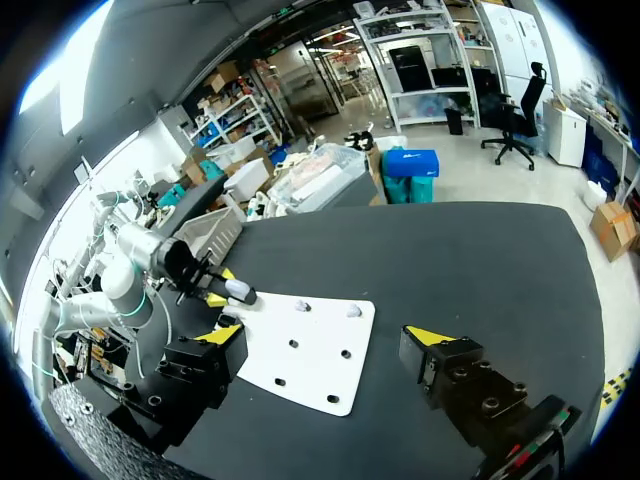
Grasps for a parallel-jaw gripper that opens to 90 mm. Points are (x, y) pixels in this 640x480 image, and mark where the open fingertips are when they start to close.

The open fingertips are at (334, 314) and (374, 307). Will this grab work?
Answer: No

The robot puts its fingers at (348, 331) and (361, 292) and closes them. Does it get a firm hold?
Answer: Yes

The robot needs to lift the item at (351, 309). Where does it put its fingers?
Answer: [[351, 322], [357, 299]]

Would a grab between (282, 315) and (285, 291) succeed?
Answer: No

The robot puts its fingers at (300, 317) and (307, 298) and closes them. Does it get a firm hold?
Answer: Yes

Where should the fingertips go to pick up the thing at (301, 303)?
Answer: [[301, 317], [306, 297]]

